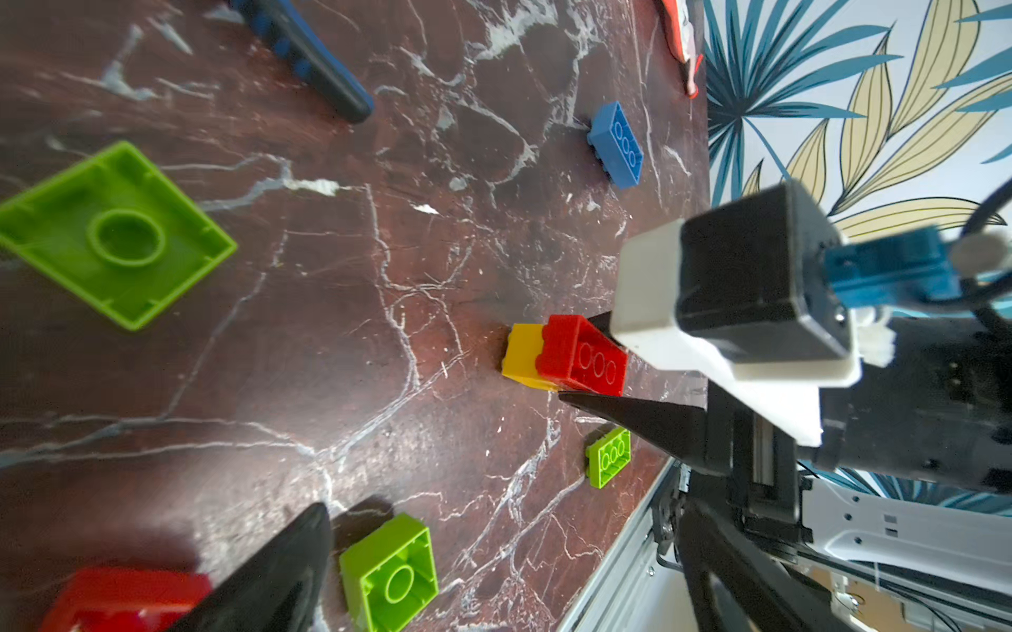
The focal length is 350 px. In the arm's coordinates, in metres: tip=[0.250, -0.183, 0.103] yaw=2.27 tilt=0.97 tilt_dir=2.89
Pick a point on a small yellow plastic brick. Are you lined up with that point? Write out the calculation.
Small yellow plastic brick: at (525, 345)
Where the gripper would land if lowered vertically: (348, 444)
Error right in the image ≈ 0.098 m
Error up in the image ≈ 0.037 m
Image right, in the arm's axes = (cos(yaw), sin(yaw)) = (cos(2.27), sin(2.27)) = (-0.644, 0.765)
Image up, in the arm's axes = (-sin(yaw), cos(yaw)) = (-0.765, -0.644)
Move = error right × image right + error up × image up = 0.098 × (-0.644, 0.765) + 0.037 × (-0.765, -0.644) = (-0.091, 0.051) m
Target = tip + move = (0.250, -0.183) + (-0.091, 0.051) = (0.159, -0.132) m
Length of the move = √((-0.091)² + 0.051²) = 0.104 m
Lined up (within 0.02 m)? 0.104 ≥ 0.02, so no
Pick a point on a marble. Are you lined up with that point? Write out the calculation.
Marble: at (434, 225)
Where the gripper would land if lowered vertically: (348, 444)
Error right in the image ≈ 0.043 m
Error up in the image ≈ 0.097 m
Image right, in the arm's axes = (cos(yaw), sin(yaw)) = (cos(2.27), sin(2.27)) = (-0.644, 0.765)
Image up, in the arm's axes = (-sin(yaw), cos(yaw)) = (-0.765, -0.644)
Move = error right × image right + error up × image up = 0.043 × (-0.644, 0.765) + 0.097 × (-0.765, -0.644) = (-0.102, -0.030) m
Target = tip + move = (0.250, -0.183) + (-0.102, -0.030) = (0.148, -0.213) m
Length of the move = √((-0.102)² + (-0.030)²) = 0.106 m
Lined up (within 0.02 m)? 0.106 ≥ 0.02, so no
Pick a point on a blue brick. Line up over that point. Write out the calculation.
Blue brick: at (616, 148)
Where the gripper would land if lowered vertically: (348, 444)
Error right in the image ≈ 0.214 m
Error up in the image ≈ 0.190 m
Image right, in the arm's axes = (cos(yaw), sin(yaw)) = (cos(2.27), sin(2.27)) = (-0.644, 0.765)
Image up, in the arm's axes = (-sin(yaw), cos(yaw)) = (-0.765, -0.644)
Move = error right × image right + error up × image up = 0.214 × (-0.644, 0.765) + 0.190 × (-0.765, -0.644) = (-0.283, 0.041) m
Target = tip + move = (0.250, -0.183) + (-0.283, 0.041) = (-0.033, -0.142) m
Length of the move = √((-0.283)² + 0.041²) = 0.286 m
Lined up before moving (within 0.02 m)? 0.286 ≥ 0.02, so no
